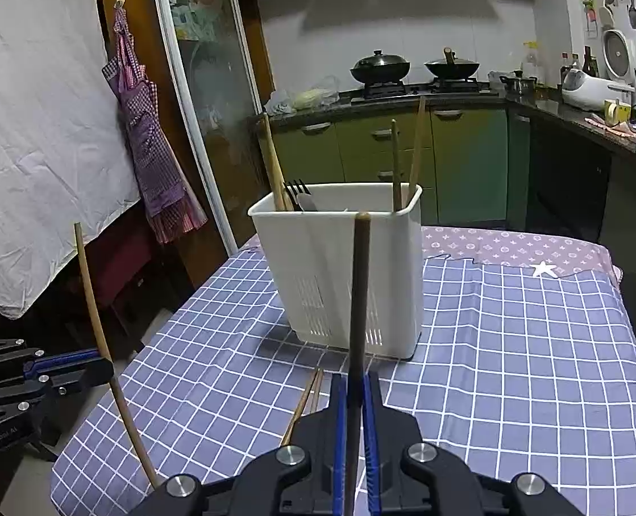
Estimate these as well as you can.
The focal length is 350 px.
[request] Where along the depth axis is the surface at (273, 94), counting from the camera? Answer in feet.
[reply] 6.3 ft.
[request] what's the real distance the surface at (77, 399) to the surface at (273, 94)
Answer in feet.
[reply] 6.5 ft.
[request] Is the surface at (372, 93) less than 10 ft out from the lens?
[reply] Yep.
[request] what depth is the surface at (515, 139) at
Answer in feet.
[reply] 4.7 ft.
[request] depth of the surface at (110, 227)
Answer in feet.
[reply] 4.1 ft.
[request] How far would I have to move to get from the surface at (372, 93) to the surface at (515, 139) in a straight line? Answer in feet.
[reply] 2.6 ft.
